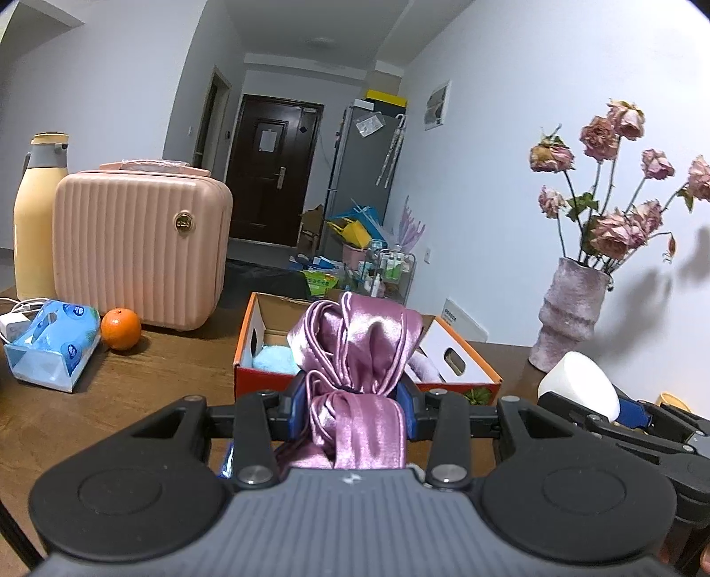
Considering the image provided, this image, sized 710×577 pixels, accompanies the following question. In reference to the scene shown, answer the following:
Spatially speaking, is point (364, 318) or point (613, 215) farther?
point (613, 215)

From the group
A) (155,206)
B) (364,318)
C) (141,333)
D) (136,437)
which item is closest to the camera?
(136,437)

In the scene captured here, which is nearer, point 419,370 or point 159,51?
point 419,370

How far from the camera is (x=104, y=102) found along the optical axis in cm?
184.1

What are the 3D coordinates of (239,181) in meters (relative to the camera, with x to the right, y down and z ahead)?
(-1.626, -1.640, 4.359)

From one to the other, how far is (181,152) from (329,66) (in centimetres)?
248.8

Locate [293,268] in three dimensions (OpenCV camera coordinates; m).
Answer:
(-0.585, -0.277, 3.220)

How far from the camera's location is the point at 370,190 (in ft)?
9.802

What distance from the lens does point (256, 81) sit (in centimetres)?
384.2

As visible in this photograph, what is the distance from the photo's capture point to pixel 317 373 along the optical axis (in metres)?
0.133

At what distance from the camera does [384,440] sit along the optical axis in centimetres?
10.2

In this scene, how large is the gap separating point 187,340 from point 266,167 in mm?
4441

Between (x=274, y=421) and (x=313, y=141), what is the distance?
15.866 ft

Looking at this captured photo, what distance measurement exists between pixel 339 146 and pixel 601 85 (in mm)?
2449

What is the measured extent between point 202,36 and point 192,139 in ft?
3.503

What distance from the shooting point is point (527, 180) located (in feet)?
3.607

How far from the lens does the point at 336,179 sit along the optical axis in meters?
2.894

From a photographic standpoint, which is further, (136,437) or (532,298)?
(532,298)

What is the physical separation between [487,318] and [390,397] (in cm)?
127.6

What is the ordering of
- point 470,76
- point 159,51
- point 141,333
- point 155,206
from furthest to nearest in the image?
1. point 159,51
2. point 470,76
3. point 141,333
4. point 155,206

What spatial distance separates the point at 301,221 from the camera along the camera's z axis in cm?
463.8

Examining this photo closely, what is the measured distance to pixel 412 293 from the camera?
83.65 inches

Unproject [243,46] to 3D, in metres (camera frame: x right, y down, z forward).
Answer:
(-1.421, -3.236, 3.221)
